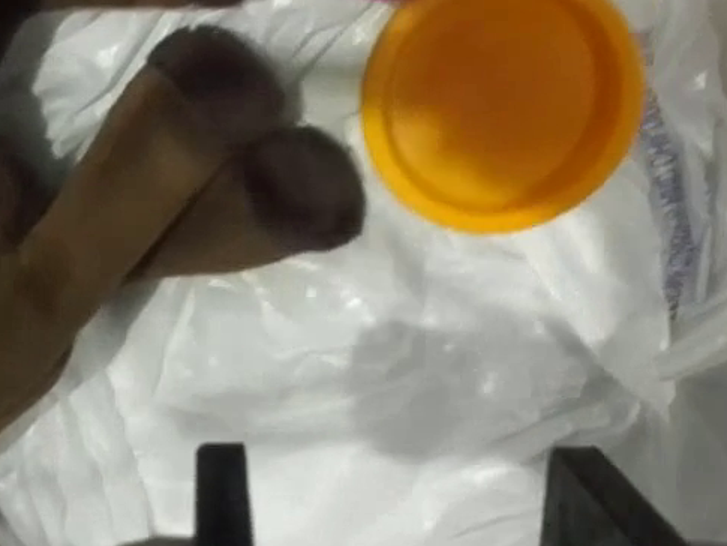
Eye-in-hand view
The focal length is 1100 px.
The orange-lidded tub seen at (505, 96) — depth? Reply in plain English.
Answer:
21.6 centimetres or so.
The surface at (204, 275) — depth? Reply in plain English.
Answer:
26.9 centimetres or so.
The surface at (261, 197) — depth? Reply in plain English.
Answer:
25.5 centimetres or so.
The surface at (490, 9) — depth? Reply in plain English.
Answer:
21.1 centimetres or so.
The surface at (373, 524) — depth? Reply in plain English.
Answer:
30.7 centimetres or so.
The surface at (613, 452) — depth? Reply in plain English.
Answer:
29.6 centimetres or so.
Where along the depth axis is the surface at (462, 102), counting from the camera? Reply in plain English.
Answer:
About 21.6 centimetres.
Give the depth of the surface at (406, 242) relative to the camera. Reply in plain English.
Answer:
Roughly 27.9 centimetres from the viewpoint.
